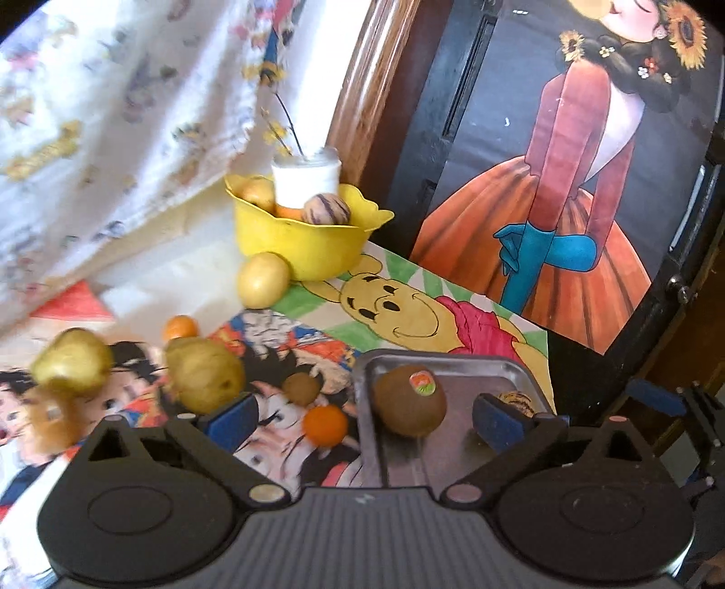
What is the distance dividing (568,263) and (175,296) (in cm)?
76.4

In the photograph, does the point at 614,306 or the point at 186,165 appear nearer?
the point at 186,165

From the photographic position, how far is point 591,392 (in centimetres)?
79.9

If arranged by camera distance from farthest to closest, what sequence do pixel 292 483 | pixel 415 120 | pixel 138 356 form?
pixel 415 120 → pixel 138 356 → pixel 292 483

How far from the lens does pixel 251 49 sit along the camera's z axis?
0.283 meters

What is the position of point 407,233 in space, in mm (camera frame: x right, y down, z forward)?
(97, -187, 757)

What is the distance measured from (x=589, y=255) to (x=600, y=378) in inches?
14.75

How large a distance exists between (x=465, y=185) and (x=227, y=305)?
0.555 metres

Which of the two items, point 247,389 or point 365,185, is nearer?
point 247,389

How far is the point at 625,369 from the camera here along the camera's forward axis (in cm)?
72.8

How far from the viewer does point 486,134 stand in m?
0.598

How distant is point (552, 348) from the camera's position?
30.68 inches

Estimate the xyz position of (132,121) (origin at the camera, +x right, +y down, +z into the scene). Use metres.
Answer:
(-0.215, -0.178, 0.216)

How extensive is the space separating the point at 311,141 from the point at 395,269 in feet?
0.846

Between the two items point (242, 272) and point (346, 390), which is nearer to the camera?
point (346, 390)

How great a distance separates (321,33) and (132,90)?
357 millimetres

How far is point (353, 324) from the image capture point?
38.4cm

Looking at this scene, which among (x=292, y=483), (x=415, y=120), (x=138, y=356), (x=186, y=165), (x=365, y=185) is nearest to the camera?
(x=292, y=483)

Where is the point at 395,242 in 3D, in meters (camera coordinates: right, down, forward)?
(0.072, -0.170, 0.776)

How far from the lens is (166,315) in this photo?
11.71 inches

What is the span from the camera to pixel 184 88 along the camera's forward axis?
24.5 centimetres

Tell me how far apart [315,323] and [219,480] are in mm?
302

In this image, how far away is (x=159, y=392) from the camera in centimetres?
22.5
